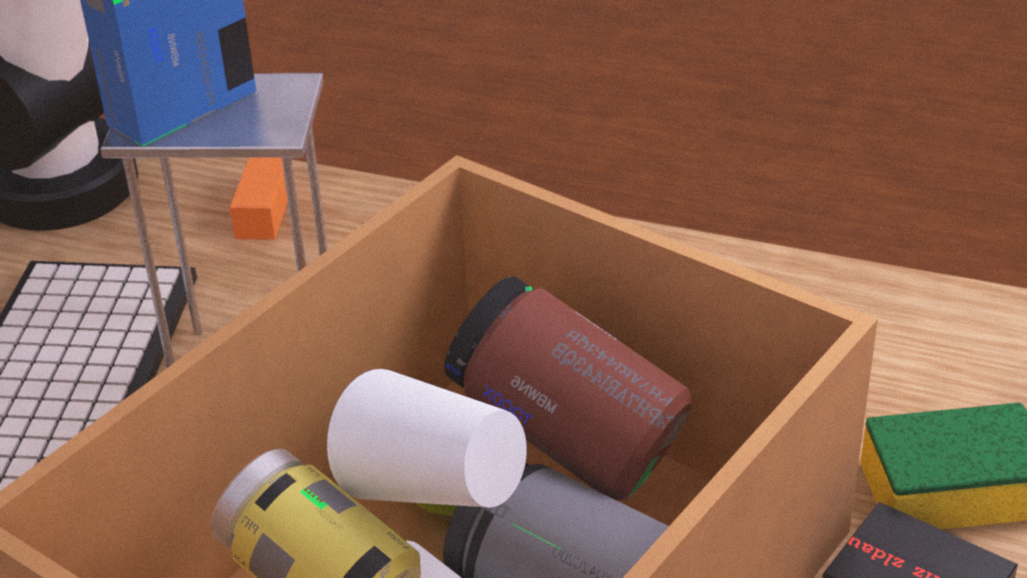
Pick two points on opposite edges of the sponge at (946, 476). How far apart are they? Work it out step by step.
Actual span ≈ 7.5 cm
Edges: (940, 410), (952, 527)
Apparent span = √((952 − 940)² + (527 − 410)²) = 118 px
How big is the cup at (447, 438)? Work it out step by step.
Actual span ≈ 10.4 cm
Edges: (328, 431), (525, 444)
Apparent span = √((525 − 328)² + (444 − 431)²) = 197 px
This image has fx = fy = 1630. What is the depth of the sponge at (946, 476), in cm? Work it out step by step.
Distance from the camera = focal length × actual span ÷ apparent span = 1630 × 7.5 ÷ 118 = 103.6 cm
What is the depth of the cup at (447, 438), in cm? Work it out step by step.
Distance from the camera = focal length × actual span ÷ apparent span = 1630 × 10.4 ÷ 197 = 86.1 cm
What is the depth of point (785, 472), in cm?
87.5
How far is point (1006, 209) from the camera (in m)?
2.50
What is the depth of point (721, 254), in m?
1.25
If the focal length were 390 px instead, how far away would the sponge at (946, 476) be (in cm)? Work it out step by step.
Distance from the camera = focal length × actual span ÷ apparent span = 390 × 7.5 ÷ 118 = 24.8 cm
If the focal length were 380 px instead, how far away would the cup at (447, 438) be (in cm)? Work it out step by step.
Distance from the camera = focal length × actual span ÷ apparent span = 380 × 10.4 ÷ 197 = 20.1 cm
